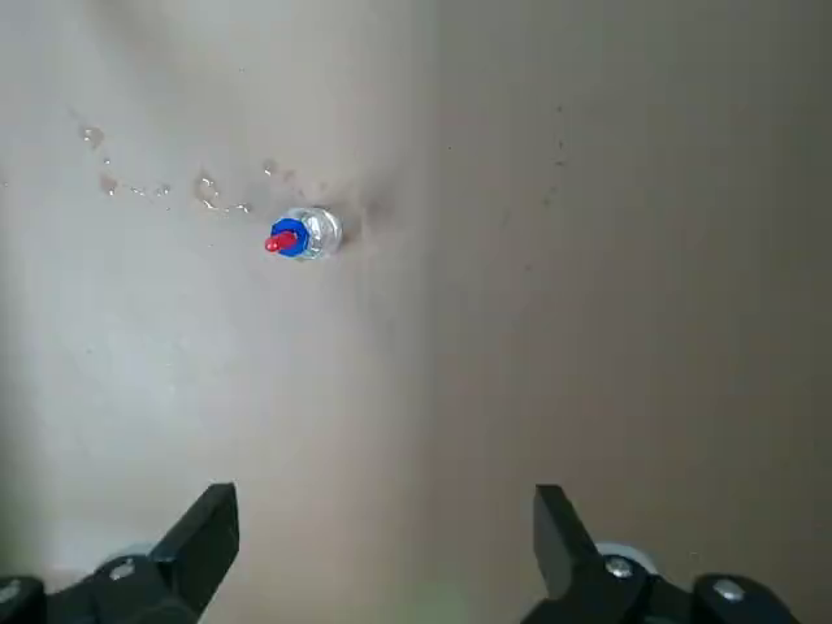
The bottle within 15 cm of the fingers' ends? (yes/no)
No
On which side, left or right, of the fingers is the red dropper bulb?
Left
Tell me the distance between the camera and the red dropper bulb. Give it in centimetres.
Around 44.4 cm
